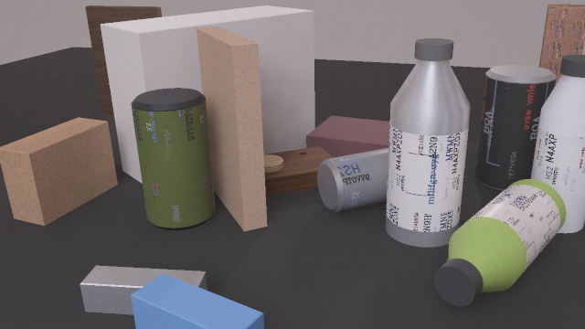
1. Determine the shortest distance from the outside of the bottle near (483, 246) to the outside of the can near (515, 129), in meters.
0.075 m.
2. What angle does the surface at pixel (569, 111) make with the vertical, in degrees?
22 degrees.
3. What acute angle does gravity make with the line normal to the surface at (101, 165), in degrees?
90 degrees.
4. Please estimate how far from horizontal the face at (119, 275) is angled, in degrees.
0 degrees.
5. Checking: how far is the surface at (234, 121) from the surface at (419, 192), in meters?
0.168 m.
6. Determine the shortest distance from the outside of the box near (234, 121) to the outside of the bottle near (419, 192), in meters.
0.110 m.
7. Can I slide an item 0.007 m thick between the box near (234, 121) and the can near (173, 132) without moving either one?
Yes.
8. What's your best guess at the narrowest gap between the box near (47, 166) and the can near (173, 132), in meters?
0.079 m.
